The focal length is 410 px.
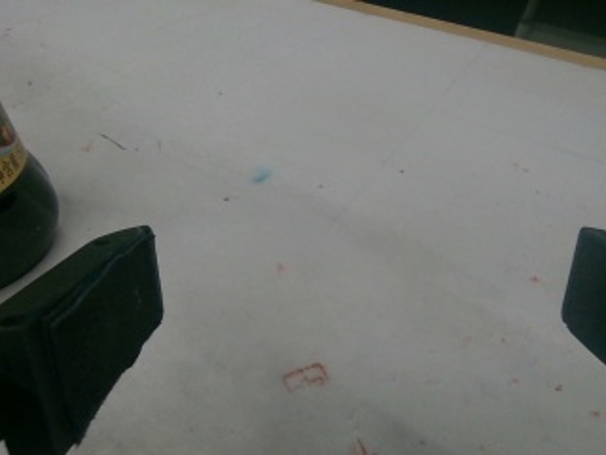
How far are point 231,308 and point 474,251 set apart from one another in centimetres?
10.4

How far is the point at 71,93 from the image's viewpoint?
26.3cm

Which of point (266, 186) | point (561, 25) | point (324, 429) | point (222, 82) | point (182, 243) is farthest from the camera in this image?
point (561, 25)

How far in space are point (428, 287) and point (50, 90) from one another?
0.841ft

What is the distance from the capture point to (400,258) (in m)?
0.169

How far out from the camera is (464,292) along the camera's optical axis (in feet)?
0.515

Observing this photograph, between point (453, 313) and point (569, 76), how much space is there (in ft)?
0.899

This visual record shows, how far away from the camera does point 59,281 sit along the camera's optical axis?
65mm

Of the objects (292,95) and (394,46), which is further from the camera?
(394,46)

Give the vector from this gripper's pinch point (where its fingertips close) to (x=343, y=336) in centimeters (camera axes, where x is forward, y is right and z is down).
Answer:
(3.1, -0.1, 3.1)

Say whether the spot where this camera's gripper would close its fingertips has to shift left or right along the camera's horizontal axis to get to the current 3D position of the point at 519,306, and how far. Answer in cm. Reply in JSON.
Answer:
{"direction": "right", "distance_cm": 6.8}

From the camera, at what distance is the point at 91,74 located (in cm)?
28.2

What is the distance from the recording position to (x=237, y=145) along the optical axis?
22.6 cm

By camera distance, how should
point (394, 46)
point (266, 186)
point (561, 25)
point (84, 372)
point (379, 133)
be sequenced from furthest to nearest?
point (561, 25), point (394, 46), point (379, 133), point (266, 186), point (84, 372)

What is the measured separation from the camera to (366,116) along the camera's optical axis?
254 mm

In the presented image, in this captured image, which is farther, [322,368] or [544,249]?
[544,249]

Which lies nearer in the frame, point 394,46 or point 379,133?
point 379,133

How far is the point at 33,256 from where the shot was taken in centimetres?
15.7

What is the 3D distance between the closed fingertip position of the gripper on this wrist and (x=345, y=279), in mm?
51

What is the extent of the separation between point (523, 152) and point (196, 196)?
0.602ft

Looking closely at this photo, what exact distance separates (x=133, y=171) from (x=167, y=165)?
0.016 meters

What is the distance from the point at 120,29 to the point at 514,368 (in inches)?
14.53

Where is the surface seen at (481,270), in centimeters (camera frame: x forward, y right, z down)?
(16.6, 7.4, 1.8)

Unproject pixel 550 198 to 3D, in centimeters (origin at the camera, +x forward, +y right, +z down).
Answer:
(20.2, 12.6, -1.5)

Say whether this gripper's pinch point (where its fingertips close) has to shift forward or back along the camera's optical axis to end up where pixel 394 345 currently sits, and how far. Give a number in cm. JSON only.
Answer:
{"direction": "forward", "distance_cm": 2.8}

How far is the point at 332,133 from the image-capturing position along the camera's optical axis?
23.8 cm

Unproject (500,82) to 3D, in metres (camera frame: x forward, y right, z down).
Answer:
(0.299, 0.149, -0.109)
